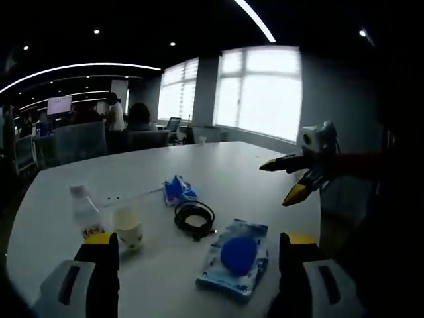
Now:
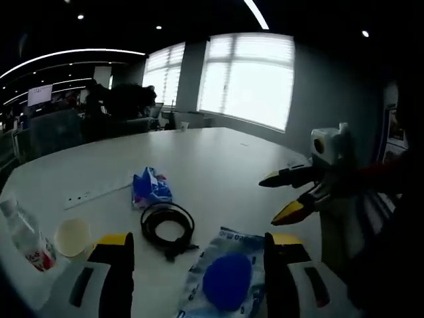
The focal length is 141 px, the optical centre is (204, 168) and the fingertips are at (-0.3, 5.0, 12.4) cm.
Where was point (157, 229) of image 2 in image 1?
[186, 220]
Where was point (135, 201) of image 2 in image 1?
[168, 200]
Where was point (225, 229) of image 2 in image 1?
[237, 220]
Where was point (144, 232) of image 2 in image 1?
[176, 222]
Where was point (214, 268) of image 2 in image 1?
[229, 245]
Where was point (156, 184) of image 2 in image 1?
[185, 187]
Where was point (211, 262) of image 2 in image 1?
[227, 240]
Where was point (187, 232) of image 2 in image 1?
[208, 222]
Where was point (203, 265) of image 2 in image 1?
[221, 242]
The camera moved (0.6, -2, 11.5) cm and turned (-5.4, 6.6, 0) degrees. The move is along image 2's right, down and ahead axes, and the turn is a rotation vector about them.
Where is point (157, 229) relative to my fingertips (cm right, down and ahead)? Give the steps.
Same point in image 1: (186, 220)
Lens distortion: too large to triangulate
Depth by eye ~ 27.2 cm
Right of the camera ~ -10.2 cm
Down from the camera ~ 13.1 cm
From the fingertips = (right, down, depth) - fingertips = (-10.2, 13.1, 27.2) - (-0.3, 5.0, 12.4) = (-9.9, 8.1, 14.8) cm
Between the fingers? no
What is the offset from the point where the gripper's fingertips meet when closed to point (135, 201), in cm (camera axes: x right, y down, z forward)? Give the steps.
Same point in image 1: (168, 200)
Lens distortion: too large to triangulate
Depth by eye ~ 32.2 cm
Right of the camera ~ -17.7 cm
Down from the camera ~ 8.2 cm
From the fingertips = (right, down, depth) - fingertips = (-17.7, 8.2, 32.2) - (-0.3, 5.0, 12.4) = (-17.4, 3.2, 19.8) cm
Between the fingers? no
